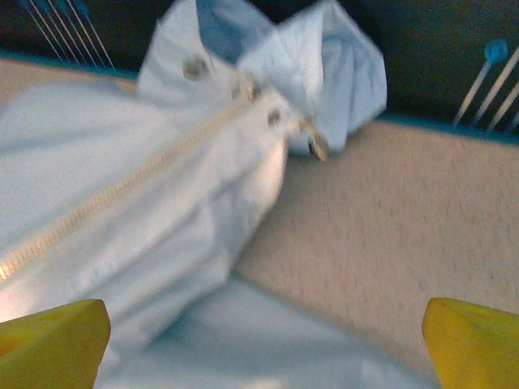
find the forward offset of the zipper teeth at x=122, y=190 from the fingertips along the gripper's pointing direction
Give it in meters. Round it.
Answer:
Approximately 0.15 m
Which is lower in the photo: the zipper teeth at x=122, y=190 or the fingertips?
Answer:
The fingertips
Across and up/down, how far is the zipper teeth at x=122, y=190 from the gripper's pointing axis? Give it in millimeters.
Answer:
108 mm left, then 30 mm down
